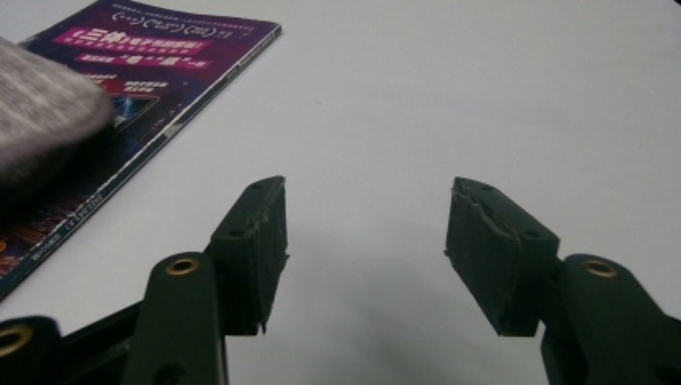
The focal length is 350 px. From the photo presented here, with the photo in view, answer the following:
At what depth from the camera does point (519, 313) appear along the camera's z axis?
0.07 meters

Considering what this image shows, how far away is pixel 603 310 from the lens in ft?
0.19

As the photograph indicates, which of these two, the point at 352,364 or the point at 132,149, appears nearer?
the point at 352,364

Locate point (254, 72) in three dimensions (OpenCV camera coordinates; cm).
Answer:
(-6.1, -8.6, 25.0)

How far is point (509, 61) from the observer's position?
0.794ft

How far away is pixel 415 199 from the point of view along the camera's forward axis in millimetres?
164

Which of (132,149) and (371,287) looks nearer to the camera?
(371,287)

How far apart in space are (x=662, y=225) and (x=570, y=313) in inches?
5.17

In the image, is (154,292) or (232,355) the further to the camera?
(232,355)

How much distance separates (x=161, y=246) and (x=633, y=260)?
7.76 inches

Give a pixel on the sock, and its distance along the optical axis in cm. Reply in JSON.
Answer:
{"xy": [40, 113], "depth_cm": 16.3}

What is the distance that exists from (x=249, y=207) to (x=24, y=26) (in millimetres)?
404

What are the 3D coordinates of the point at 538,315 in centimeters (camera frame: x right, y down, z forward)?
(4.2, 2.6, 7.4)

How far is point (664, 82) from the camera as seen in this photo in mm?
218

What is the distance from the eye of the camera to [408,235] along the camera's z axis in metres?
0.15

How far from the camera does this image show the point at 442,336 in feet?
0.40

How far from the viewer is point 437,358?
0.12m

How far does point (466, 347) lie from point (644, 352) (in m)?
0.08
